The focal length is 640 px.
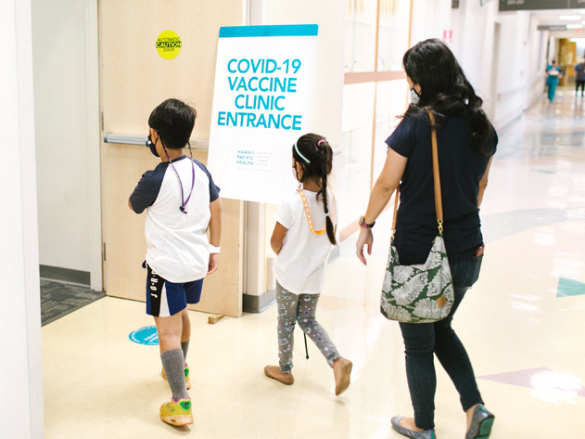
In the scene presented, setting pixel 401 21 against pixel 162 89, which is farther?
pixel 401 21

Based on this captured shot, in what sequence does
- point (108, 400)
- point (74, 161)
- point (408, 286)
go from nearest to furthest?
1. point (408, 286)
2. point (108, 400)
3. point (74, 161)

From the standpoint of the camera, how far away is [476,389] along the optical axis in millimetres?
2479

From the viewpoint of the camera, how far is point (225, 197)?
3432 millimetres

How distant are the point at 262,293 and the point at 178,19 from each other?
1.65m

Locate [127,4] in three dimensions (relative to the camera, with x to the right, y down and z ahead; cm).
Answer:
(-94, -123, 366)

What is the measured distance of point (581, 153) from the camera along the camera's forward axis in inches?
430

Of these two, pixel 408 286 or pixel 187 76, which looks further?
pixel 187 76

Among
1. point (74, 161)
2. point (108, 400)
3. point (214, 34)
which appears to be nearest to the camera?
point (108, 400)

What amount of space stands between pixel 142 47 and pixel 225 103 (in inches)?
26.2

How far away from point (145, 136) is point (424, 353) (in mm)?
2113

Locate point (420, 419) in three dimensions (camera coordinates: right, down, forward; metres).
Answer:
(0.50, 0.78, 2.49)

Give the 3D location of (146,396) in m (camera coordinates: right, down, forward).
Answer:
(-0.64, 0.78, 2.84)

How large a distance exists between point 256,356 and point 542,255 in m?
2.91

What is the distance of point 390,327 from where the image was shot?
3671 mm

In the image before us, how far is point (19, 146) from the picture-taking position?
216 centimetres

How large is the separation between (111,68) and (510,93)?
47.0 ft

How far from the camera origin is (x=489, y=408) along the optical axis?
2.80m

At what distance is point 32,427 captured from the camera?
234cm

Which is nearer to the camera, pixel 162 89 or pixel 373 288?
pixel 162 89

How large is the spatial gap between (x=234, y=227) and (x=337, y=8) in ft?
5.23

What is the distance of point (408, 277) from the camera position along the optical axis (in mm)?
2228

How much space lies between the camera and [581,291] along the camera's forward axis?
4.30m
